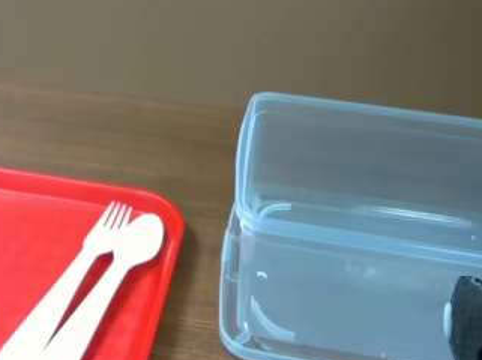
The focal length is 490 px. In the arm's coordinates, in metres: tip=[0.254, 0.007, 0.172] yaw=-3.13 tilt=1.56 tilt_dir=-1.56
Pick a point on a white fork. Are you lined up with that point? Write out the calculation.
White fork: at (17, 356)
Spot straight below the gripper: below the image
Offset right in the image ≈ -0.094 m
Offset up in the image ≈ 0.113 m
Image right, in the arm's axes = (cos(yaw), sin(yaw)) = (cos(-3.13), sin(-3.13)) = (-1.000, -0.012)
Image up, in the arm's axes = (-sin(yaw), cos(yaw)) = (0.012, -1.000)
Move = offset right × image right + offset up × image up = -0.094 × (-1.000, -0.012) + 0.113 × (0.012, -1.000) = (0.095, -0.112) m
Target = tip + move = (0.254, 0.007) + (0.095, -0.112) = (0.349, -0.105) m
Distance to move = √(0.095² + (-0.112)²) = 0.147 m
Lined up (within 0.02 m)? 0.147 ≥ 0.02, so no
